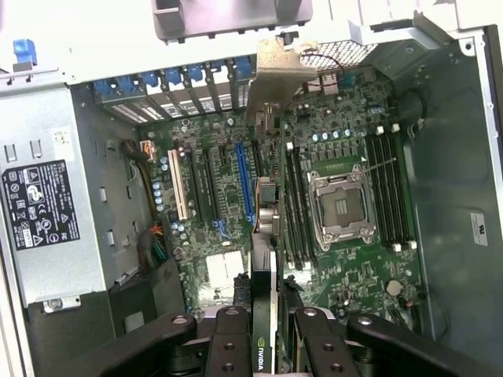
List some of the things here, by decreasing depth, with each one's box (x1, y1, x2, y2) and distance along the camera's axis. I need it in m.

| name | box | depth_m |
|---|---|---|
| black RAM slot | [366, 136, 391, 246] | 0.394 |
| black RAM slot | [390, 140, 413, 242] | 0.393 |
| black RAM slot | [376, 137, 397, 243] | 0.392 |
| silver CPU socket | [309, 164, 376, 251] | 0.391 |
| black RAM slot | [383, 135, 406, 243] | 0.391 |
| black RAM slot | [293, 148, 317, 262] | 0.390 |
| black RAM slot | [286, 151, 309, 262] | 0.390 |
| black RAM slot | [203, 149, 221, 221] | 0.387 |
| green motherboard | [141, 68, 420, 317] | 0.387 |
| black RAM slot | [252, 140, 264, 177] | 0.387 |
| black RAM slot | [284, 210, 295, 263] | 0.387 |
| black RAM slot | [187, 152, 203, 222] | 0.386 |
| blue expansion slot | [235, 143, 255, 223] | 0.385 |

